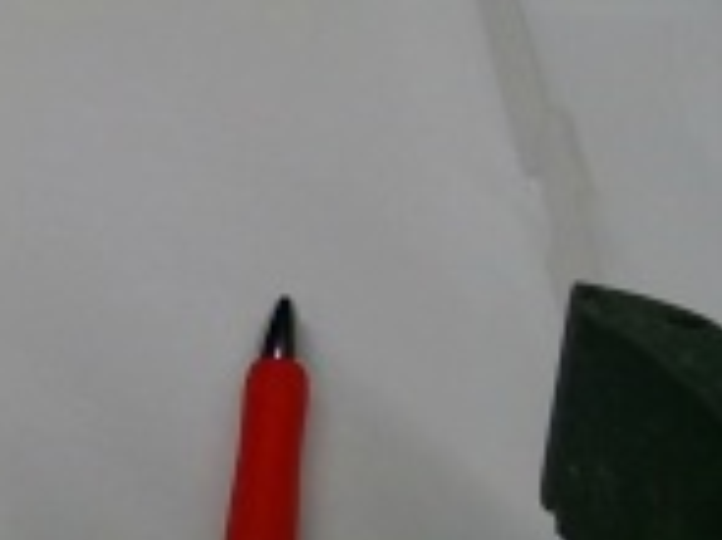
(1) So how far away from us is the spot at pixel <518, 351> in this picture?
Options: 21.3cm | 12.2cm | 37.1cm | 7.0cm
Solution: 21.3cm
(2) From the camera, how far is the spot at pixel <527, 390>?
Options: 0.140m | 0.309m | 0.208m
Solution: 0.208m
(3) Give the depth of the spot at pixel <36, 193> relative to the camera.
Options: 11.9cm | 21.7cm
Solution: 21.7cm
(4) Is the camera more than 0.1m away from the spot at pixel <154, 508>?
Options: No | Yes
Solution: Yes
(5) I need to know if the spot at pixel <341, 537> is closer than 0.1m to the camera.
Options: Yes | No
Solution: No
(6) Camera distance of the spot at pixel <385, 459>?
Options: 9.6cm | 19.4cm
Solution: 19.4cm
